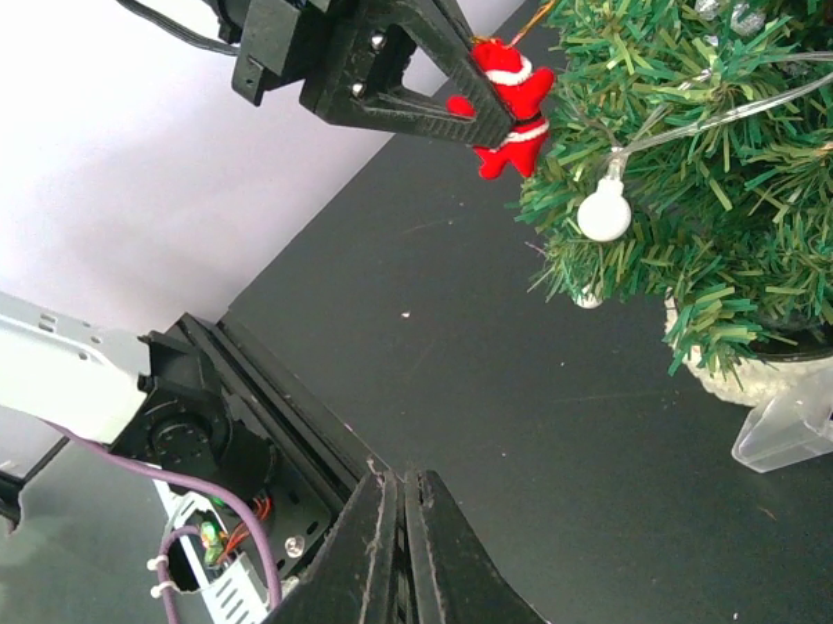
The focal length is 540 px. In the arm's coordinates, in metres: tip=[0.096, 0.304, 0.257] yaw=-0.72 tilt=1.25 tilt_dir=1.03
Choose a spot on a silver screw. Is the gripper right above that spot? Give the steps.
Silver screw: pixel (296, 541)
Where the gripper would land: below the picture
Gap right in the picture: about -0.214 m
Gap up in the picture: about 0.105 m
Picture right, in the arm's axes = (cos(yaw), sin(yaw)) = (cos(-0.72), sin(-0.72)) = (0.752, -0.659)
Picture up, in the arm's axes = (-sin(yaw), cos(yaw)) = (0.659, 0.752)
Move = gap right * picture right + gap up * picture up = -0.214 * (0.752, -0.659) + 0.105 * (0.659, 0.752) = (-0.092, 0.220) m
Goal = tip + move = (0.096, 0.304) + (-0.092, 0.220) = (0.004, 0.524) m
Length of the move = sqrt((-0.092)^2 + 0.220^2) = 0.238 m
Lined up (within 0.02 m)? 0.238 >= 0.02, so no
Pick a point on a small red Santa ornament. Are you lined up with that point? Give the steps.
Small red Santa ornament: pixel (520, 87)
Where the gripper would land: below the picture
Gap right in the picture: about 0.041 m
Gap up in the picture: about 0.166 m
Picture right, in the arm's axes = (cos(yaw), sin(yaw)) = (cos(-0.72), sin(-0.72)) = (0.752, -0.659)
Picture up, in the arm's axes = (-sin(yaw), cos(yaw)) = (0.659, 0.752)
Move = gap right * picture right + gap up * picture up = 0.041 * (0.752, -0.659) + 0.166 * (0.659, 0.752) = (0.140, 0.098) m
Goal = tip + move = (0.096, 0.304) + (0.140, 0.098) = (0.236, 0.402) m
Length of the move = sqrt(0.140^2 + 0.098^2) = 0.171 m
Lined up (within 0.02 m)? 0.171 >= 0.02, so no
